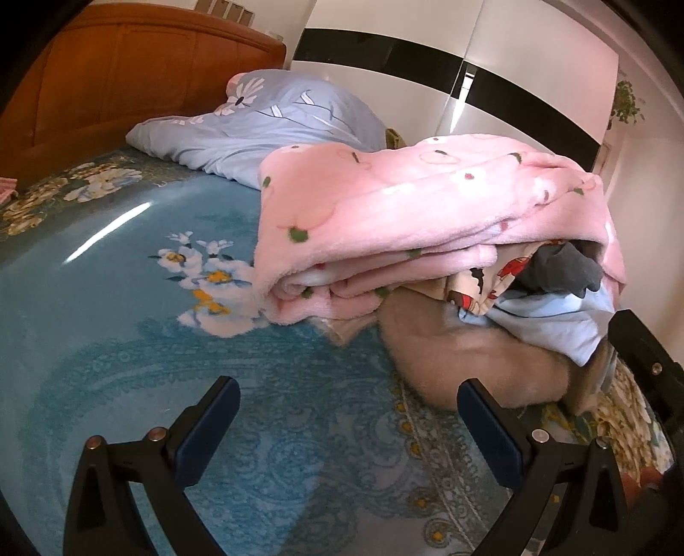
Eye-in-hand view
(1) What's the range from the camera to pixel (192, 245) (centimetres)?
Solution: It's about 26.2 centimetres away.
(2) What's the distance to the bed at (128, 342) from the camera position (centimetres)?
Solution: Roughly 14.6 centimetres.
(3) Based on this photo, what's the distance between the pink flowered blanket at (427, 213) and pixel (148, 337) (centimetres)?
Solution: roughly 21.3 centimetres
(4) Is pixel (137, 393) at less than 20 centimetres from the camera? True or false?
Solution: true
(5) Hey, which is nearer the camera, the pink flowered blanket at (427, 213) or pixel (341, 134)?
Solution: The pink flowered blanket at (427, 213) is nearer the lens.
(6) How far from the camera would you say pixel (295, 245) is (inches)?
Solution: Estimated at 5.7 inches.
